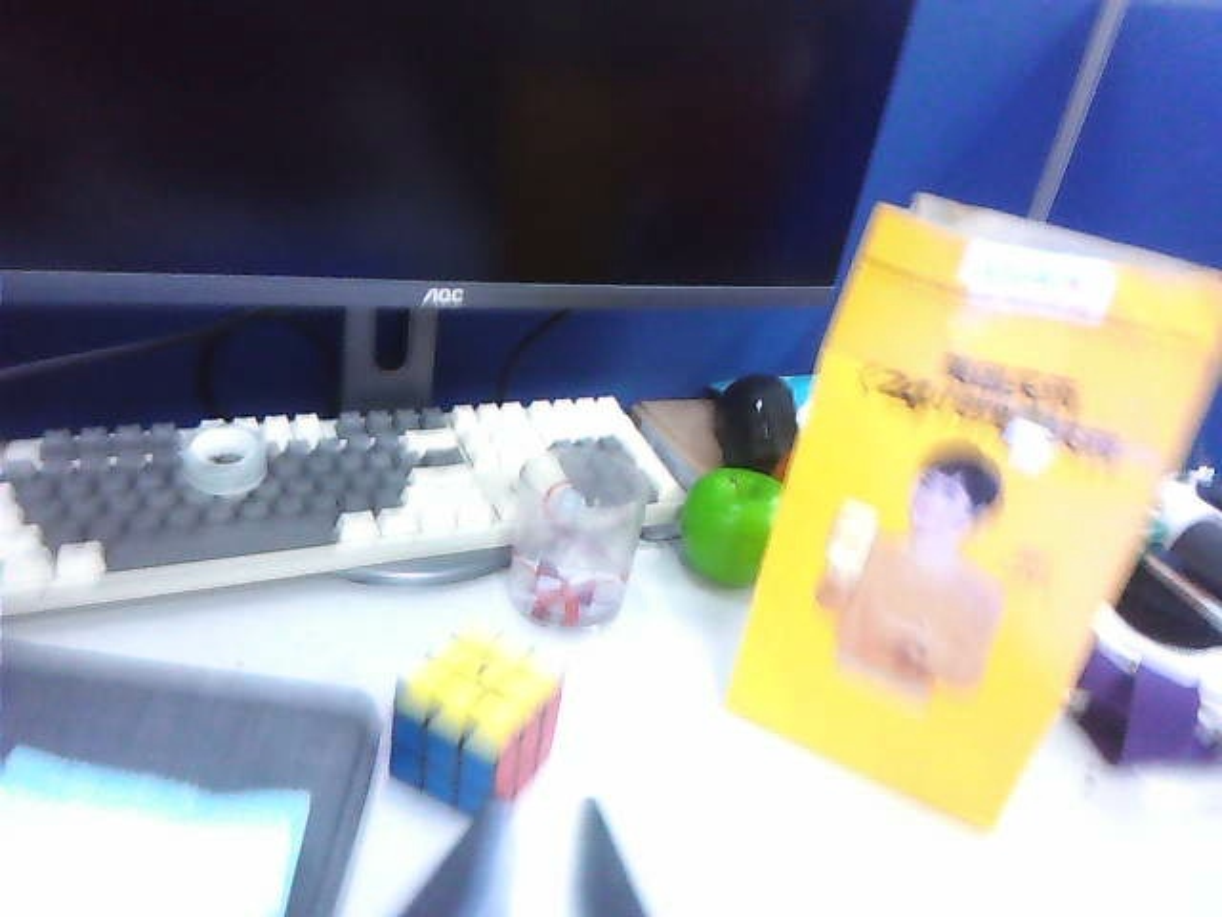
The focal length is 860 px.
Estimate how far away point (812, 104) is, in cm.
57.6
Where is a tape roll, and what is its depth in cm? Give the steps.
Location: (228, 455)
Endpoints: (224, 425), (224, 499)
Size in the image = 499 - 425 = 74 px
True size ≈ 4.7 cm
Depth = focal length · true size / size in the image = 860 · 4.7 / 74 = 54.6 cm
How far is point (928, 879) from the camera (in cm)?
41.5
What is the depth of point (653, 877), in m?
0.39
